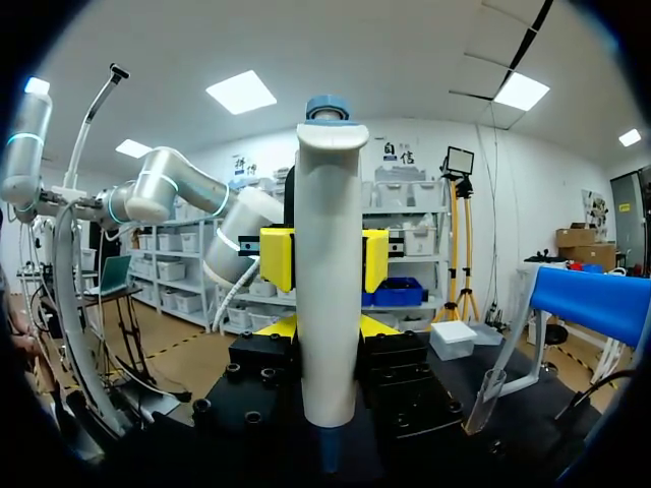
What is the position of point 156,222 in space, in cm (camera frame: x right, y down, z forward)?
(-43.9, -3.9, 41.1)

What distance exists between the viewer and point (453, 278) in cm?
153.5

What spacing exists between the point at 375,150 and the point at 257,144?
5.268 ft

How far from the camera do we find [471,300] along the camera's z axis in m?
1.680

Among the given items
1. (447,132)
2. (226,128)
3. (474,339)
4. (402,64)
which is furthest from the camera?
(226,128)

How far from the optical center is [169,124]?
2.005 m

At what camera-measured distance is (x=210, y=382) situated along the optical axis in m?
1.180

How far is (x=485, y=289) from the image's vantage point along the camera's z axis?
1.997 meters

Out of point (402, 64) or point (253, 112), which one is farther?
point (253, 112)

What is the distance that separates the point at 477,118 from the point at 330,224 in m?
3.088

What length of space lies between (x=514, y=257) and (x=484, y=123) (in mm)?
1807

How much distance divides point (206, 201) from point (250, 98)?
1.961 metres

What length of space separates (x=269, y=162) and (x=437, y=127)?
2237mm

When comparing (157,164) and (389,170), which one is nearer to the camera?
(157,164)

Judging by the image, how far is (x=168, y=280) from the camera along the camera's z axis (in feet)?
7.631

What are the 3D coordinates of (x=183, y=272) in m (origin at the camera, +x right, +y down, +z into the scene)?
(-2.183, 0.529, 2.635)

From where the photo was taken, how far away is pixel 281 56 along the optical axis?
4.367 ft

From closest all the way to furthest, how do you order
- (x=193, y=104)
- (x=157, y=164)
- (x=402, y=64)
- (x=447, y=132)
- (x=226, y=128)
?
(x=157, y=164) → (x=402, y=64) → (x=193, y=104) → (x=447, y=132) → (x=226, y=128)

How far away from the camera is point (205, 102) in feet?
5.880

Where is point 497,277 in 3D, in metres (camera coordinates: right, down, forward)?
(2.037, 0.480, 1.986)

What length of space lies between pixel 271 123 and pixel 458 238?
2698mm

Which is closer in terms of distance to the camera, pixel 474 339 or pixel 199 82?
pixel 474 339

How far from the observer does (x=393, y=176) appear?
2295mm
